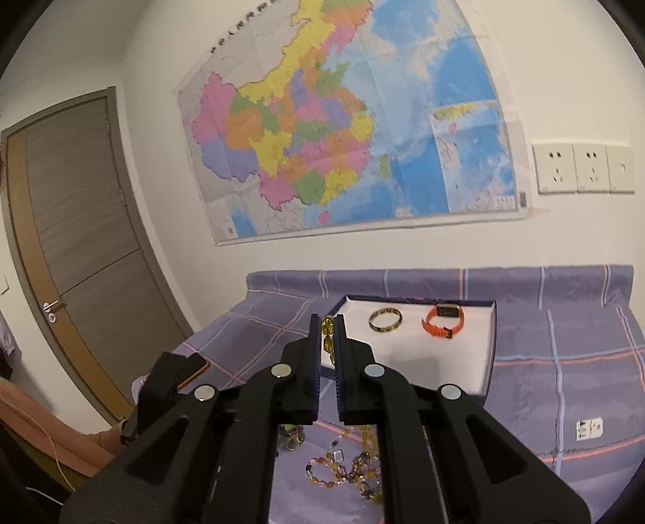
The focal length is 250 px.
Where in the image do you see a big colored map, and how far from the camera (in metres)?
(346,120), 0.430 metres

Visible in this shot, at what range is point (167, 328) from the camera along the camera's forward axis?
1346 millimetres

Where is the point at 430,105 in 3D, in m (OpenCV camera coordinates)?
(0.181, -0.265, 0.338)

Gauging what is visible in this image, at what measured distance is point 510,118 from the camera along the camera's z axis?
0.890 feet

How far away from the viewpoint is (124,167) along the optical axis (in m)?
1.086

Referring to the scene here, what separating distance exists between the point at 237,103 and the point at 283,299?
1.793ft

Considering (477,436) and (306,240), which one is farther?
(306,240)

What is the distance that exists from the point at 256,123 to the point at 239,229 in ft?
1.142

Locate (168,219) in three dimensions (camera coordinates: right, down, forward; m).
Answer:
(-0.807, -0.208, 1.083)

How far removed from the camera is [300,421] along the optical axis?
0.209 feet

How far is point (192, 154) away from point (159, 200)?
511 millimetres

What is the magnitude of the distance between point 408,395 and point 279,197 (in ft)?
1.976

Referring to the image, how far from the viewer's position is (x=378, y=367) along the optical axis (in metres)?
0.076

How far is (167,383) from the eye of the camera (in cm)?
16.7

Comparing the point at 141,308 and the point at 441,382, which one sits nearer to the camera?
the point at 441,382

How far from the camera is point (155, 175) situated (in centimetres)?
99.6

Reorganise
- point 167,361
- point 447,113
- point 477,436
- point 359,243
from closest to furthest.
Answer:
1. point 477,436
2. point 167,361
3. point 447,113
4. point 359,243

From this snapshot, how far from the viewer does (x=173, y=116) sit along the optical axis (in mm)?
721
